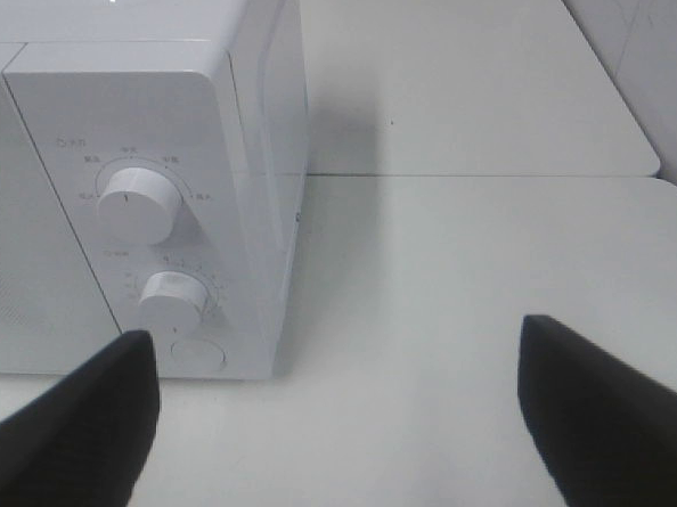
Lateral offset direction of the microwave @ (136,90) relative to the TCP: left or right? left
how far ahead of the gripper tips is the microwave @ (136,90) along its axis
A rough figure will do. 0.15 m
